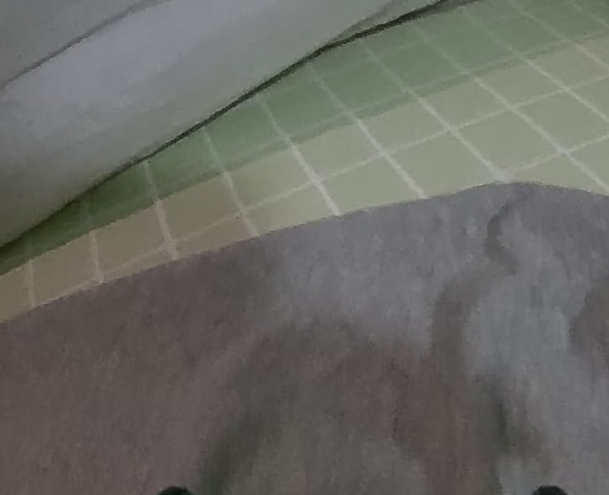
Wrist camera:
Q: Distance, the surface at (322, 124) to the surface at (389, 177)? Answer in a sentence.
A: distance from the surface at (322, 124) to the surface at (389, 177) is roughly 0.062 meters
Q: Farther one, the surface at (465, 393) or the surface at (322, 124)? Answer in a sentence.
A: Checking the surface at (465, 393) against the surface at (322, 124), the farther from the camera turns out to be the surface at (322, 124).
Q: Say the depth of the surface at (118, 328). Answer in a sentence.
A: Measured from the camera, the surface at (118, 328) is 0.283 meters away.
Q: Relative to the surface at (140, 336), how far back does the surface at (460, 128) sit? Answer in a sentence.
A: Depth-wise, the surface at (460, 128) exceeds the surface at (140, 336) by 0.056 meters.
Q: I need to know if the surface at (154, 142) is closer than 0.2 meters to the camera.
A: no
Q: From where this photo was taken, how far away is the surface at (389, 177)? Answer in a sentence.
A: The surface at (389, 177) appears at a camera distance of 0.315 meters.
